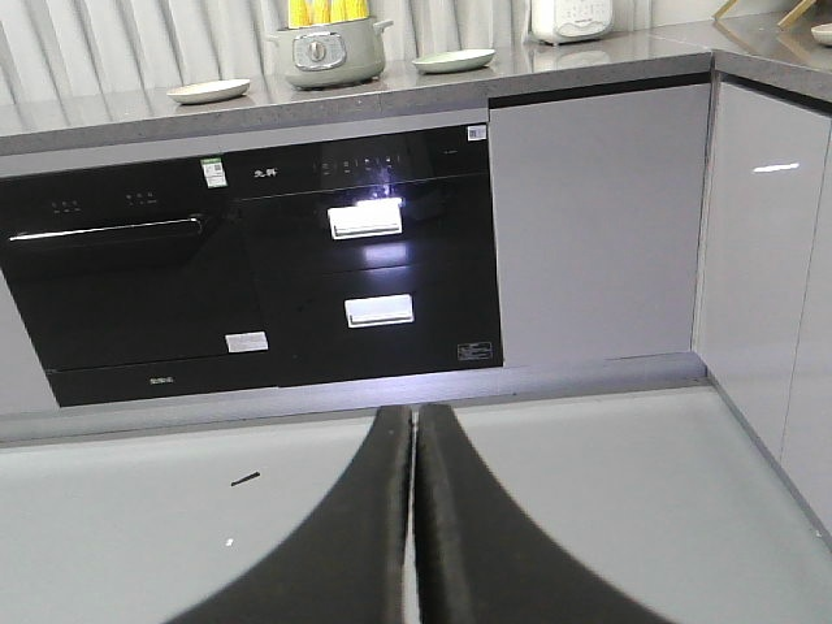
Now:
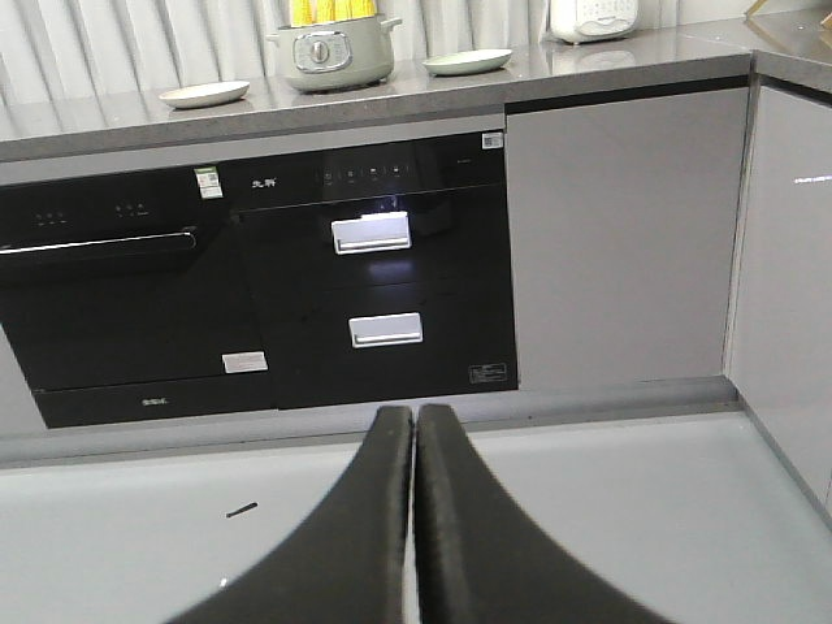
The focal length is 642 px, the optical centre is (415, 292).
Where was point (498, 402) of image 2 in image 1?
[484, 378]
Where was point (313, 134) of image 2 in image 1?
[312, 127]
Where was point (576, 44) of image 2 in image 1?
[556, 45]
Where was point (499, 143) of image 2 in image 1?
[483, 135]
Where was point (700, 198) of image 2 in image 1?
[667, 186]
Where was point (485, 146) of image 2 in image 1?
[470, 138]
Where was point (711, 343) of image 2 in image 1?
[681, 322]
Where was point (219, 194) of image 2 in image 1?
[223, 183]
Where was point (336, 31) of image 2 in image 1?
[331, 32]
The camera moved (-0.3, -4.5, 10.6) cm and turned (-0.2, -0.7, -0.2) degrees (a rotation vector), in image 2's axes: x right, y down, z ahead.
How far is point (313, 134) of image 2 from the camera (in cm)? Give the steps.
In image 1: (312, 127)
Lens distortion: small
Without the rotation = (312, 127) rotated by (0.2, 0.7, 0.2) degrees = (321, 125)
Parallax in y = 125 - 134 = -9 px, too small to triangulate
Depth ≈ 128.0 cm
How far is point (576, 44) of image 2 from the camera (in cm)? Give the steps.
In image 1: (556, 45)
Lens distortion: small
Without the rotation = (556, 45) rotated by (0.2, 0.7, 0.2) degrees = (565, 42)
Parallax in x = 565 - 576 = -11 px
Pixels from centre = 565 - 415 = 150 px
Depth = (focal length × move right - pixels from centre × move ahead) / parallax = (642 × (-0.3) - 150 × 10.6) / (-11) = (-192.6 - 1590) / (-11) = -1782.6 / (-11) = 162.1 cm
